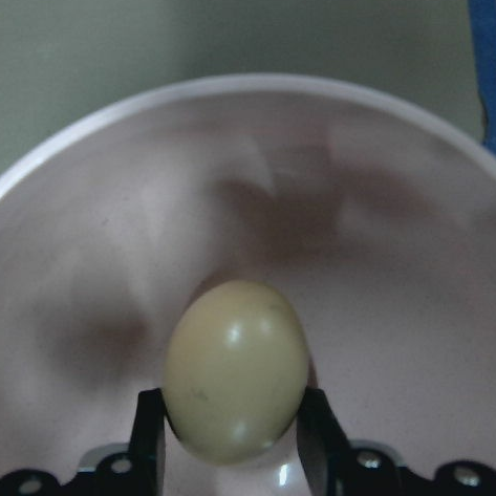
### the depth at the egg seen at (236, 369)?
0.130 metres

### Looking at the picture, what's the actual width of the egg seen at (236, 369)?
0.040 metres

